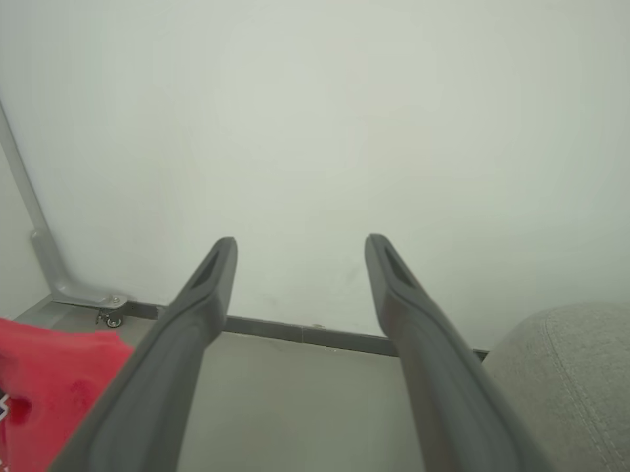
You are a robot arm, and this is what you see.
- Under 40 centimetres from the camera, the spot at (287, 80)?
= Nope.
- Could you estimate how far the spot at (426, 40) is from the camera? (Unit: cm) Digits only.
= 47.7
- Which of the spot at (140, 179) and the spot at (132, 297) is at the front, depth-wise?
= spot at (140, 179)
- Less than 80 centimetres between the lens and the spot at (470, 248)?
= Yep.
